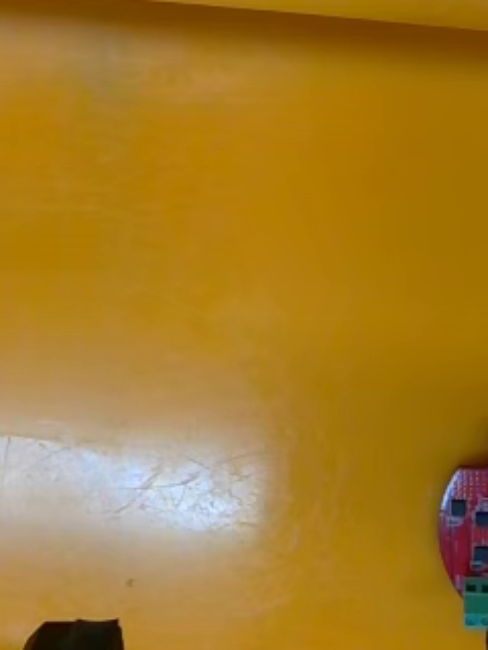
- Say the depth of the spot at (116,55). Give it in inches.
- approximately 8.1 inches
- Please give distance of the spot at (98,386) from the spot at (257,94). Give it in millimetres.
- approximately 101 millimetres
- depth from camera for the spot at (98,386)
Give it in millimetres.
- approximately 249 millimetres
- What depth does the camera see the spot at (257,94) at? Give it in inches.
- approximately 8.1 inches
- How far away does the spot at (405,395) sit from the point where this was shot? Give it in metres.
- approximately 0.240 metres
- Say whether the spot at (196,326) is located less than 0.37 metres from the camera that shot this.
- yes
